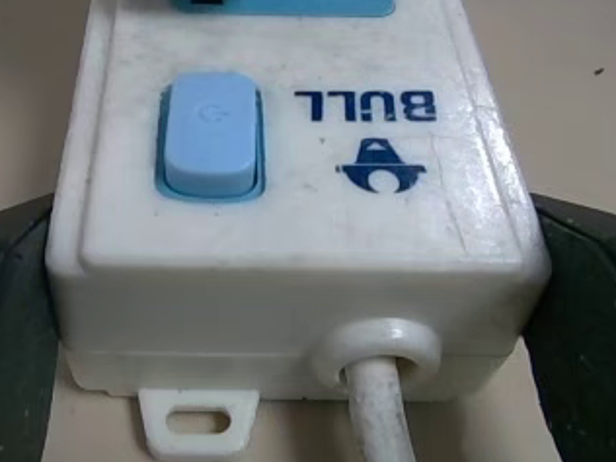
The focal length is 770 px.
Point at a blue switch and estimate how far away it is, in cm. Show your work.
Location: (209, 133)
Edges: (158, 137), (264, 137)
Span in the image = 264 - 158 = 106 px
True span ≈ 1.2 cm
Distance = focal length * true span / span in the image = 770 * 1.2 / 106 = 8.7 cm
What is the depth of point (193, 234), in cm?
8.5
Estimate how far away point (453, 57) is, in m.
0.11
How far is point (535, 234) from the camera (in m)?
0.09
